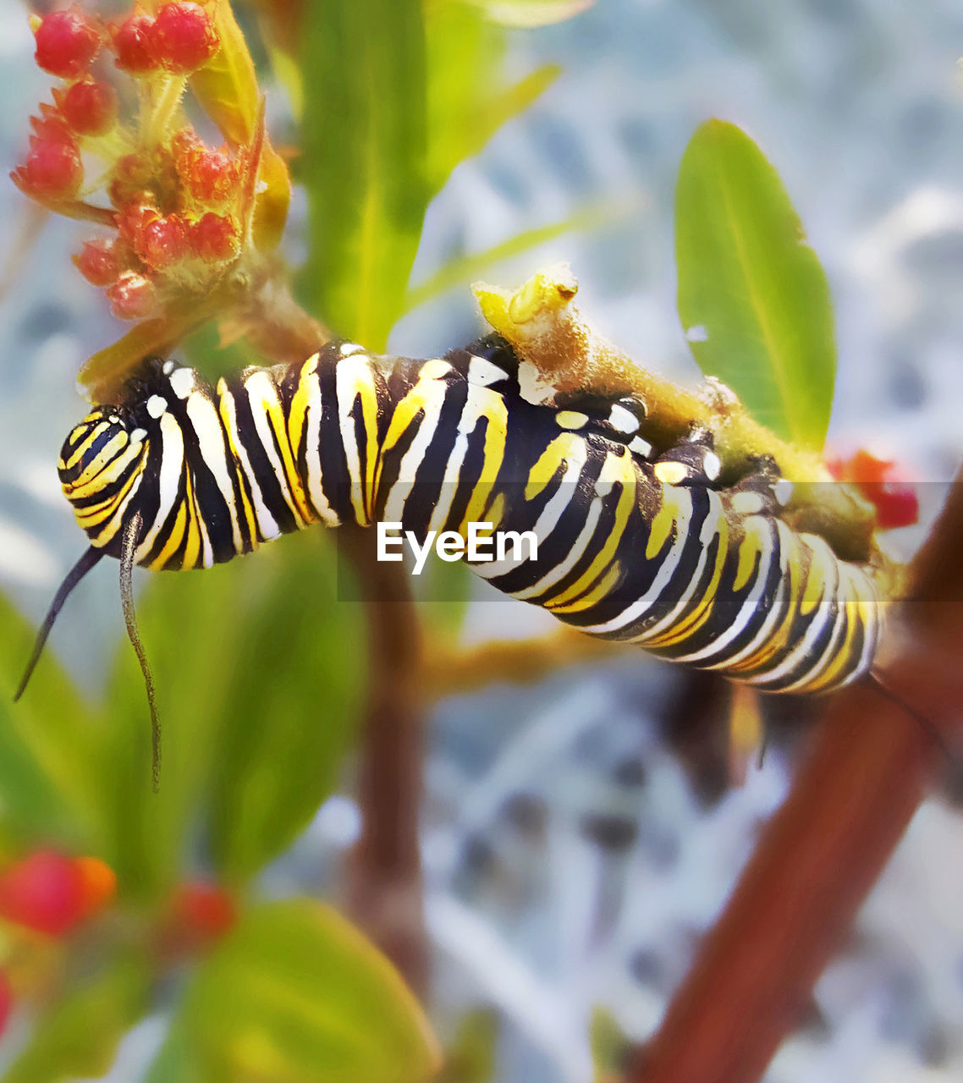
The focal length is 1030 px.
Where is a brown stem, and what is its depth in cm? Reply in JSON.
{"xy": [389, 766], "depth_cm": 6.2}
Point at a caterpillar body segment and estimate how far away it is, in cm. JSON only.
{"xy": [488, 472], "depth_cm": 5.0}
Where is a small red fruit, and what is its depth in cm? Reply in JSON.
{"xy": [881, 487], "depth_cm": 5.8}
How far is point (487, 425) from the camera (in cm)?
4.9
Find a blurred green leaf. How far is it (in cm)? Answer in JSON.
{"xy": [285, 703], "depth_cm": 6.0}
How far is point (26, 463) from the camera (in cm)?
6.2
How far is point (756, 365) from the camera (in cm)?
5.6
